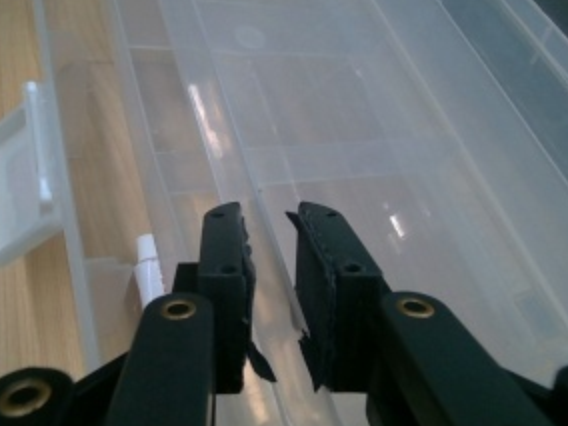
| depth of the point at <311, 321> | 0.086 m |
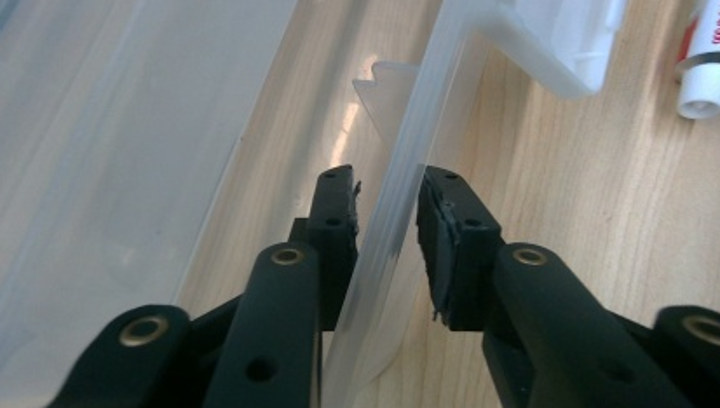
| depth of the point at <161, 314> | 0.061 m |
